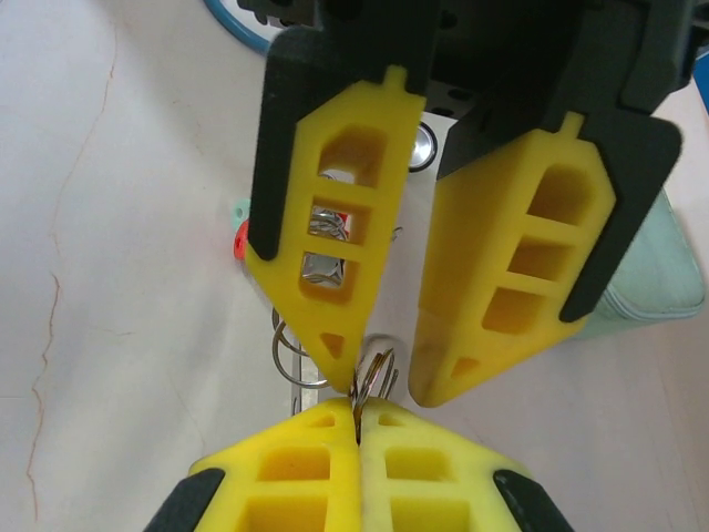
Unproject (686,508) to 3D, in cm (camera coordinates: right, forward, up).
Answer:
(36.1, 46.8, -26.2)

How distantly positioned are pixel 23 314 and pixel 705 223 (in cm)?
74.8

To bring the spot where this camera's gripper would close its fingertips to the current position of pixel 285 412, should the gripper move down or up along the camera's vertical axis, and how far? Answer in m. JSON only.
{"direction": "down", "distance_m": 0.046}

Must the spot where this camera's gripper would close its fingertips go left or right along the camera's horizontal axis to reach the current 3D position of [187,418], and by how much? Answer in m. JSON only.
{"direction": "left", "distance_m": 0.079}

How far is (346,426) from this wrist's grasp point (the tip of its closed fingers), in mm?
17

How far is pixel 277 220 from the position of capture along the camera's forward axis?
77 millimetres

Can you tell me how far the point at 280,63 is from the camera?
6.8 cm

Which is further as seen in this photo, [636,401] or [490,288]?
[636,401]

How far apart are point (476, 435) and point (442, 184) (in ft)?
0.823

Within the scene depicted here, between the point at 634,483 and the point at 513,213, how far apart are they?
1.569ft

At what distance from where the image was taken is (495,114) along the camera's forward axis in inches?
3.71

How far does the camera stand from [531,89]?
8.0 centimetres

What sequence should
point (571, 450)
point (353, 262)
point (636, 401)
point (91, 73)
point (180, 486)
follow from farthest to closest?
point (636, 401), point (571, 450), point (91, 73), point (353, 262), point (180, 486)

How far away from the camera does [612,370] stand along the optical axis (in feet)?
1.541

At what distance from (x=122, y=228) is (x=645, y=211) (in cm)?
21.7

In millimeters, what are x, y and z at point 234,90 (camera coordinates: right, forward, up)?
(-78, 286, 116)

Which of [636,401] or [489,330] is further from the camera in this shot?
[636,401]

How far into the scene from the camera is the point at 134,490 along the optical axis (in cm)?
18.4

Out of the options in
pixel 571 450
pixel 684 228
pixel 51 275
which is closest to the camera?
pixel 51 275

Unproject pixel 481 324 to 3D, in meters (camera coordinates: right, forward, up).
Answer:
(0.026, 0.087, -0.012)

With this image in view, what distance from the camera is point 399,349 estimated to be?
0.298m

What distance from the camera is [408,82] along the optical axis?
0.232 feet

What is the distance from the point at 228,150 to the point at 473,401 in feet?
0.811

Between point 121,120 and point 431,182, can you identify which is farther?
point 431,182

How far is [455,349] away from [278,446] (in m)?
0.040

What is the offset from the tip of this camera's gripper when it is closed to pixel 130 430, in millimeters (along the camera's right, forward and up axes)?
(-99, 96, -39)

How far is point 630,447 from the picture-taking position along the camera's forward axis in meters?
0.442
